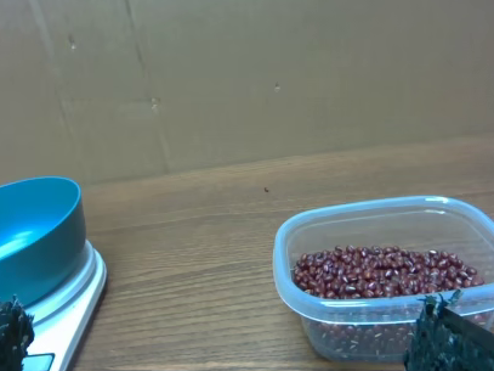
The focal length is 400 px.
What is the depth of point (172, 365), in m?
0.31
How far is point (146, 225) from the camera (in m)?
0.51
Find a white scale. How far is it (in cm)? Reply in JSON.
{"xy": [61, 312], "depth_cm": 35.0}
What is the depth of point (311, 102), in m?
0.59
